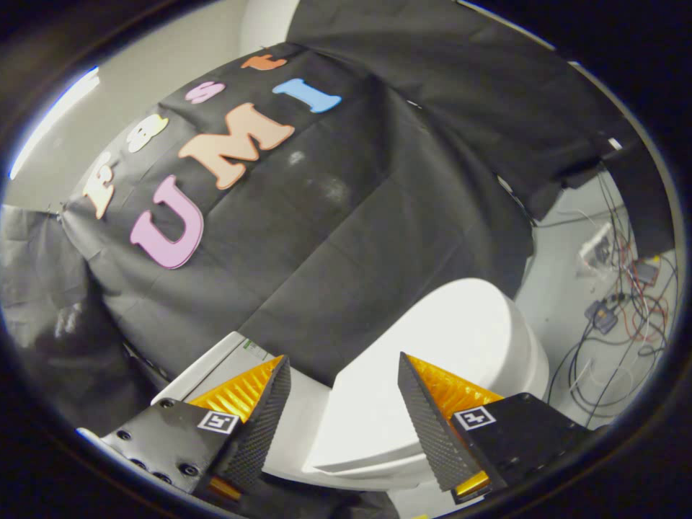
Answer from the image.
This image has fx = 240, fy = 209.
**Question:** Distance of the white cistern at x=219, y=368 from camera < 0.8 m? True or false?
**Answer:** true

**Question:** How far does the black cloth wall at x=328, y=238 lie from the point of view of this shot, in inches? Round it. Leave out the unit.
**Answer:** 27

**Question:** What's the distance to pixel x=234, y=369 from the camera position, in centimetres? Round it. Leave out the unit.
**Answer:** 35

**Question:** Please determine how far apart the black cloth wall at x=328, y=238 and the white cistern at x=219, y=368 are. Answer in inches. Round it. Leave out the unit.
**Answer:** 19

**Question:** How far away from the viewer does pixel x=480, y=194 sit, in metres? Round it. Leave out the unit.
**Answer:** 0.77

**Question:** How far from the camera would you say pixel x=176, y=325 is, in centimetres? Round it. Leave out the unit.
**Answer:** 59

